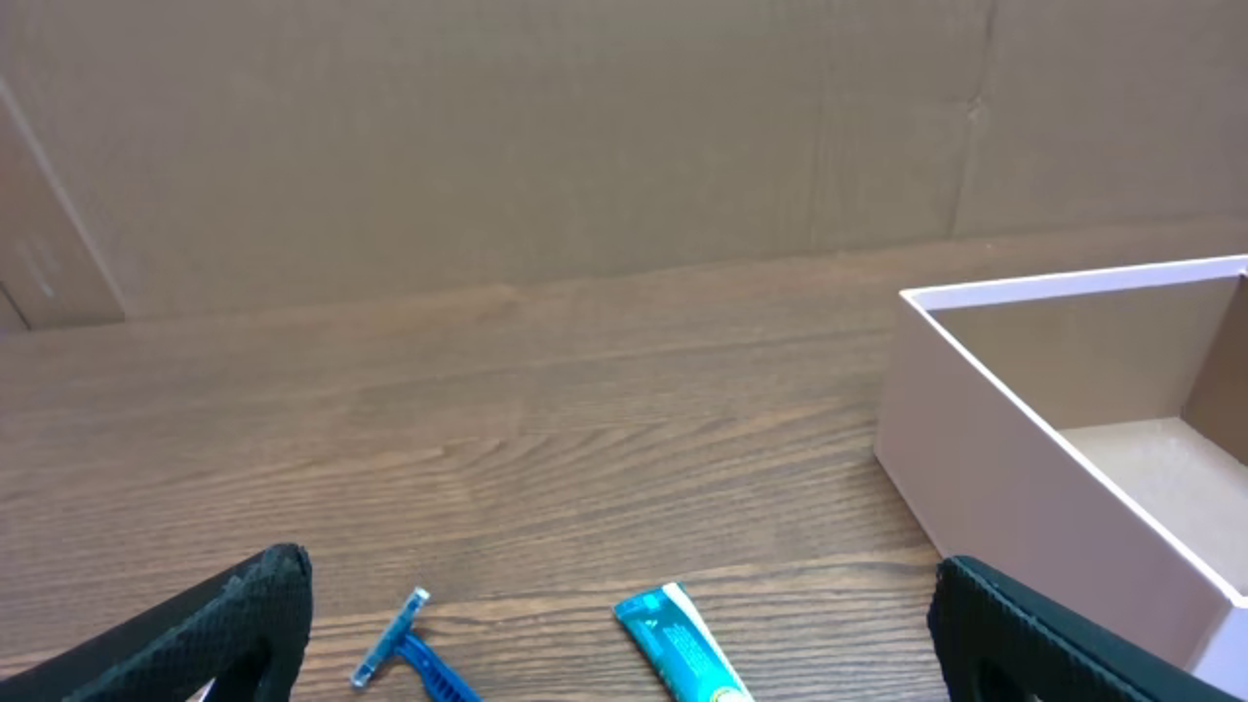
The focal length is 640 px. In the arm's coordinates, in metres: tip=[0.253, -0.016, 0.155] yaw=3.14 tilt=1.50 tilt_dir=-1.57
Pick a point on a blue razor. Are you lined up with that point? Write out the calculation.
Blue razor: at (400, 642)
Going straight down, the gripper lands: below the image
Error right in the image ≈ -0.105 m
Error up in the image ≈ 0.105 m
Image right, in the arm's axes = (cos(yaw), sin(yaw)) = (cos(3.14), sin(3.14)) = (-1.000, 0.002)
Image up, in the arm's axes = (-sin(yaw), cos(yaw)) = (-0.002, -1.000)
Move = error right · image right + error up · image up = -0.105 · (-1.000, 0.002) + 0.105 · (-0.002, -1.000) = (0.105, -0.105) m
Goal = tip + move = (0.253, -0.016) + (0.105, -0.105) = (0.358, -0.121) m
Distance to move = √(0.105² + (-0.105)²) = 0.148 m
Lined up (within 0.02 m)? 0.148 ≥ 0.02, so no
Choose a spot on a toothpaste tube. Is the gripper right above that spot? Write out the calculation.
Toothpaste tube: at (660, 617)
Going straight down, the gripper lands: below the image
Error right in the image ≈ 0.006 m
Error up in the image ≈ 0.111 m
Image right, in the arm's axes = (cos(yaw), sin(yaw)) = (cos(3.14), sin(3.14)) = (-1.000, 0.002)
Image up, in the arm's axes = (-sin(yaw), cos(yaw)) = (-0.002, -1.000)
Move = error right · image right + error up · image up = 0.006 · (-1.000, 0.002) + 0.111 · (-0.002, -1.000) = (-0.006, -0.111) m
Goal = tip + move = (0.253, -0.016) + (-0.006, -0.111) = (0.247, -0.127) m
Distance to move = √((-0.006)² + (-0.111)²) = 0.111 m
Lined up (within 0.02 m)? 0.111 ≥ 0.02, so no
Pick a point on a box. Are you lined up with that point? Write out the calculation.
Box: at (1038, 476)
Going straight down, the gripper lands: below the image
Error right in the image ≈ 0.146 m
Error up in the image ≈ 0.108 m
Image right, in the arm's axes = (cos(yaw), sin(yaw)) = (cos(3.14), sin(3.14)) = (-1.000, 0.002)
Image up, in the arm's axes = (-sin(yaw), cos(yaw)) = (-0.002, -1.000)
Move = error right · image right + error up · image up = 0.146 · (-1.000, 0.002) + 0.108 · (-0.002, -1.000) = (-0.146, -0.108) m
Goal = tip + move = (0.253, -0.016) + (-0.146, -0.108) = (0.107, -0.124) m
Distance to move = √((-0.146)² + (-0.108)²) = 0.182 m
Lined up (within 0.02 m)? 0.182 ≥ 0.02, so no
